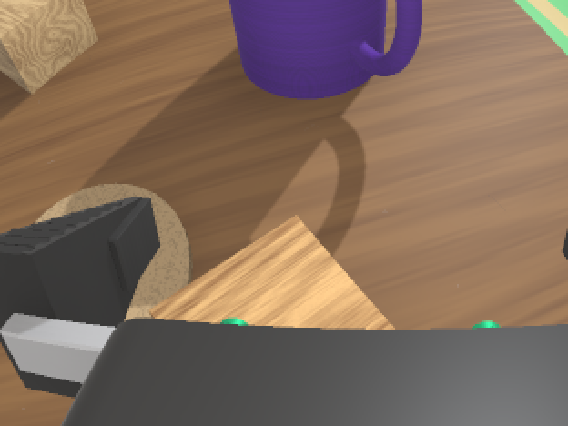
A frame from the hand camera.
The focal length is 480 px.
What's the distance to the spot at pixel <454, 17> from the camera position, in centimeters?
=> Roughly 25.7 centimeters.
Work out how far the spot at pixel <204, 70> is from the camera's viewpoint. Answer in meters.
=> The spot at pixel <204, 70> sits about 0.250 meters away.
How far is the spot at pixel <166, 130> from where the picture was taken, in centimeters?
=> The camera is 22.8 centimeters from the spot at pixel <166, 130>.
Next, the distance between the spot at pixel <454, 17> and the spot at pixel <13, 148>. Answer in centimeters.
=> That's roughly 26.6 centimeters.
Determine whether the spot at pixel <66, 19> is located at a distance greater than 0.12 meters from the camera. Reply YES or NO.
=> YES
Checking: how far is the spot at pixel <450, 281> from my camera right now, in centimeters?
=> Roughly 16.8 centimeters from the viewpoint.
